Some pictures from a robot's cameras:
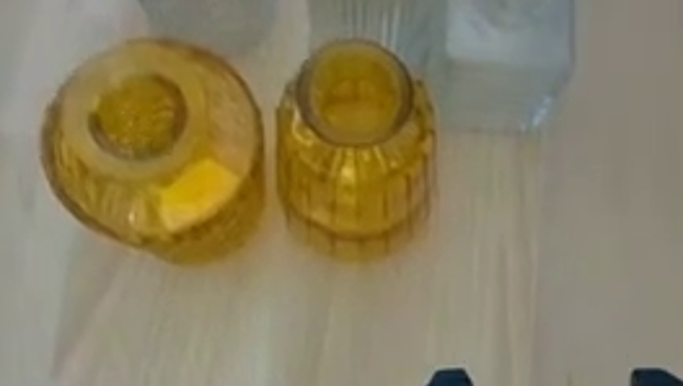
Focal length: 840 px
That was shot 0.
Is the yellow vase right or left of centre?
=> left
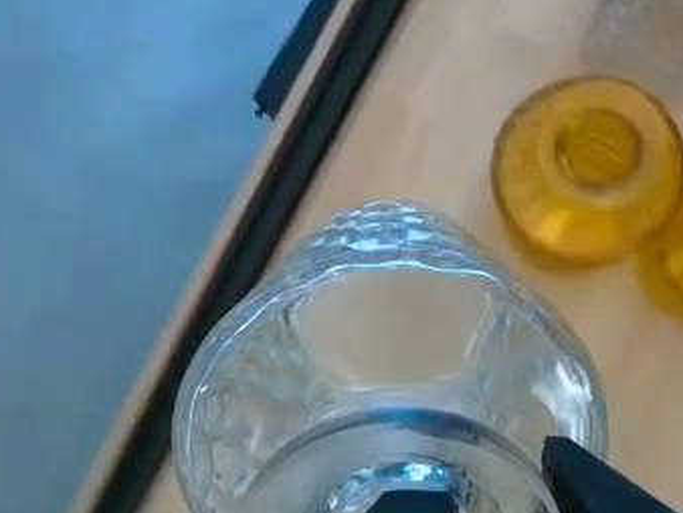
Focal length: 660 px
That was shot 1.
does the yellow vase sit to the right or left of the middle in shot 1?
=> right
